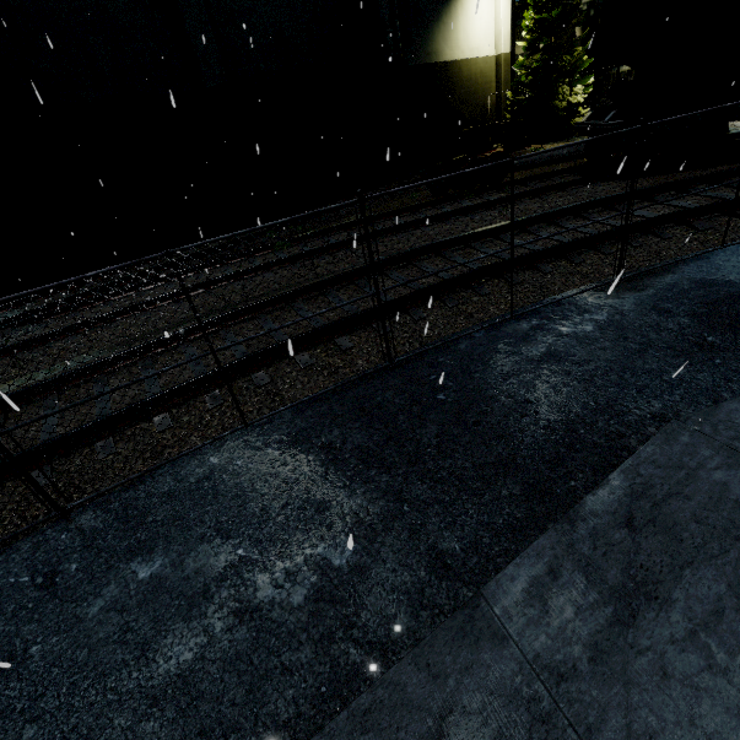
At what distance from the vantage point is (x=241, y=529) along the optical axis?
343 cm

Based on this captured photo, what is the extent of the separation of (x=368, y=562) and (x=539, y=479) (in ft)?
5.35

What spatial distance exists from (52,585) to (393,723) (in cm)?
310

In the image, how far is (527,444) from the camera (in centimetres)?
372

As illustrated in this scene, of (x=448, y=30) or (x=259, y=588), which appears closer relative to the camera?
(x=259, y=588)

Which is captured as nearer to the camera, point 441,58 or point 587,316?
point 587,316

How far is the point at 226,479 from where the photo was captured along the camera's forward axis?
402 centimetres

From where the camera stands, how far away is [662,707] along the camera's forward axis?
6.03ft

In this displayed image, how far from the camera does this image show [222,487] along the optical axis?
3.92 meters

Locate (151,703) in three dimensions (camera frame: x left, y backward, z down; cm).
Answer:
(136, -241, 209)

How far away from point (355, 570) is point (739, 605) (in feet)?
7.60

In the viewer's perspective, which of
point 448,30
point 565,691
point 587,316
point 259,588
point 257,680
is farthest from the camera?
point 448,30

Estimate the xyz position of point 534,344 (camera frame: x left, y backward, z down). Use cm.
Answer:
(-214, -511, -32)

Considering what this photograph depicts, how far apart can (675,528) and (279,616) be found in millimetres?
2754

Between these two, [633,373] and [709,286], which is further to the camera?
[709,286]

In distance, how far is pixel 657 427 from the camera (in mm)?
3705

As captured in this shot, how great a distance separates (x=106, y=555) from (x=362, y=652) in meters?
2.48

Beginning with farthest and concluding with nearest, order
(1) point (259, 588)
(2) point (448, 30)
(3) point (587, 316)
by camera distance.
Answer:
1. (2) point (448, 30)
2. (3) point (587, 316)
3. (1) point (259, 588)

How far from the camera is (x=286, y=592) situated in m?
2.86

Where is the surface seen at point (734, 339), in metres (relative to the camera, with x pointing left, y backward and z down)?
(-4.49, -4.82, -0.36)

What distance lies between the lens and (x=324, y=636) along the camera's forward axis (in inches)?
104

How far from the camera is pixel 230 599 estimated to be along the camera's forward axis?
9.51 feet

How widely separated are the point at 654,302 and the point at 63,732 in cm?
734
